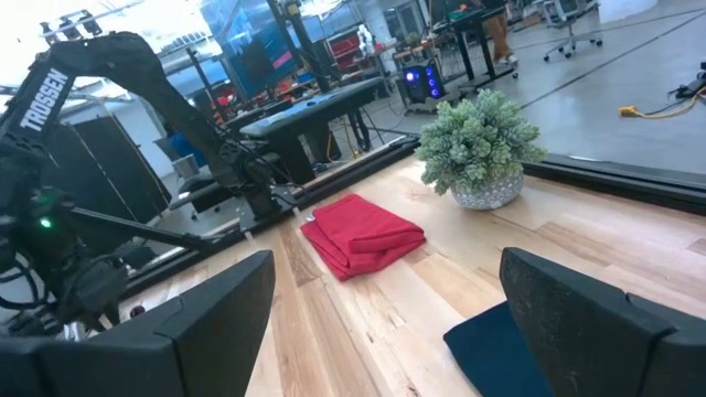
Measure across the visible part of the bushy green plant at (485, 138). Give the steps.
Actual size ≈ 12.9 cm
Opposite edges: (421, 159), (529, 124)
Apparent size = sqrt((529 - 421)^2 + (159 - 124)^2) = 114 px
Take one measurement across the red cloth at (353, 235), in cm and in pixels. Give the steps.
Actual size ≈ 12.3 cm
Opposite edges: (321, 256), (390, 213)
Apparent size = sqrt((390 - 321)^2 + (256 - 213)^2) = 81 px
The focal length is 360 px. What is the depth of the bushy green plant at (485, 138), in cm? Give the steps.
Depth = focal length * actual size / apparent size = 360 * 12.9 / 114 = 40.7 cm
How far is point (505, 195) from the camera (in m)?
0.446
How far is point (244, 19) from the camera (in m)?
1.128
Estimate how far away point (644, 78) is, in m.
2.894
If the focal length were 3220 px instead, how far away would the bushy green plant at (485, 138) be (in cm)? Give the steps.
Depth = focal length * actual size / apparent size = 3220 * 12.9 / 114 = 364.4 cm
